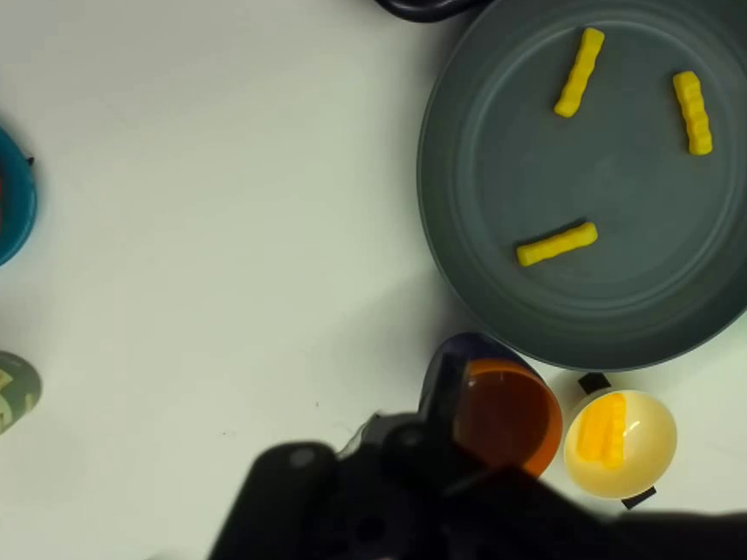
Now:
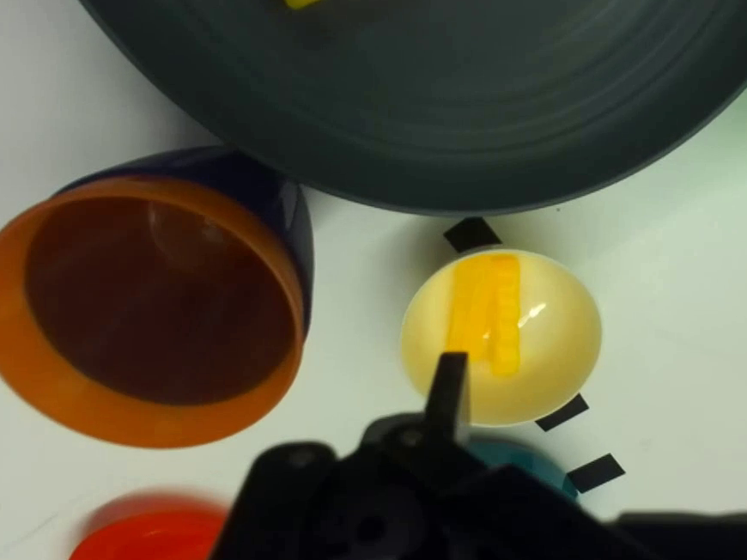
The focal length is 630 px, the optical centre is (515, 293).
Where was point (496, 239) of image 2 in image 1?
[610, 386]
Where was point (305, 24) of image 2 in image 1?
[524, 272]
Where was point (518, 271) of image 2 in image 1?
[624, 402]
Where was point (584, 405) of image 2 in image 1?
[654, 491]
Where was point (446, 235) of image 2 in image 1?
[580, 382]
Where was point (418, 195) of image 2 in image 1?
[582, 360]
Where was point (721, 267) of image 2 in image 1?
[736, 398]
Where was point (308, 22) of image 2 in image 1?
[529, 271]
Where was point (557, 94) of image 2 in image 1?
[649, 303]
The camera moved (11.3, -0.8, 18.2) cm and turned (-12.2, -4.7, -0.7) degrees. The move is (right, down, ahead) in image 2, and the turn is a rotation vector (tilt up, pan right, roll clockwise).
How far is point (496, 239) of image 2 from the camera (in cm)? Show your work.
Same point in image 1: (610, 386)
Lens distortion: small
With the camera's turn undone = (610, 386) rotated by (12.2, 4.7, 0.7) degrees = (662, 253)
Parallax in x = 662 - 496 = 166 px
Pixels from centre = 662 - 515 = 147 px
Depth = (focal length * move right - pixels from centre * move ahead) / parallax = (630 * 11.3 - 147 * 18.2) / 166 = (7119 - 2675.4) / 166 = 4443.6 / 166 = 26.8 cm
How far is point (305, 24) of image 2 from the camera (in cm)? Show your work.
Same point in image 1: (524, 272)
Lens distortion: small
With the camera's turn undone = (524, 272) rotated by (12.2, 4.7, 0.7) degrees = (578, 135)
Parallax in x = 578 - 305 = 273 px
Pixels from centre = 578 - 515 = 63 px
Depth = (focal length * move right - pixels from centre * move ahead) / parallax = (630 * 11.3 - 63 * 18.2) / 273 = (7119 - 1146.6) / 273 = 5972.4 / 273 = 21.9 cm
